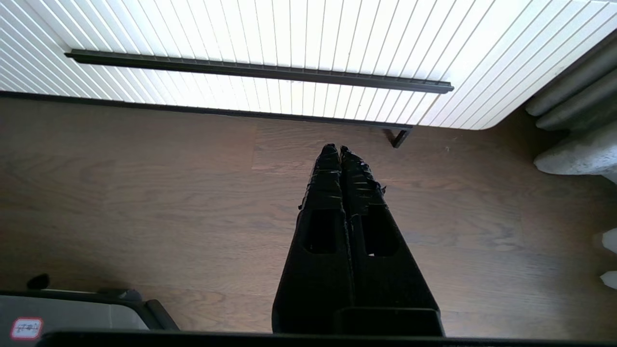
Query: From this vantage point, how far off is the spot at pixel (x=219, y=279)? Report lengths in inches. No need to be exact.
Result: 25
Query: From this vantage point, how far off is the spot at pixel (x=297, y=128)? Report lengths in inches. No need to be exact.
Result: 30
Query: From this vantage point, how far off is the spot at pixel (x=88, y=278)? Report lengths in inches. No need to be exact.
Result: 24
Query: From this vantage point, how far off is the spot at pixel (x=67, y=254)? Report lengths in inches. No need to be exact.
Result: 25
